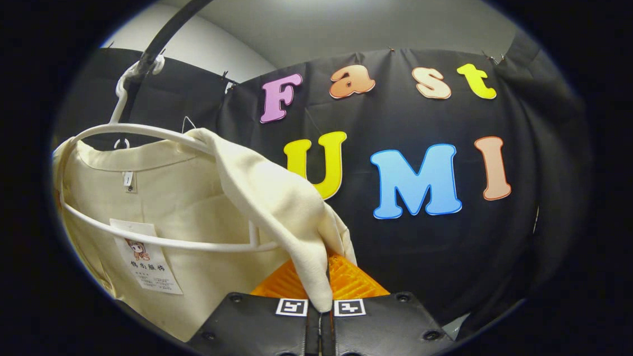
As for the spot at pixel x=246, y=206 and the spot at pixel x=384, y=250, the farther away is the spot at pixel x=384, y=250.
The straight-line distance between the spot at pixel x=427, y=192 and the spot at pixel x=384, y=250 is 11 inches.
The z-distance from the camera to the spot at pixel x=250, y=131 is 36 inches.
From where the picture was taken, the spot at pixel x=427, y=192 is about 22 inches away.
Out of the spot at pixel x=348, y=268 and the spot at pixel x=344, y=218, closest to the camera is the spot at pixel x=348, y=268.
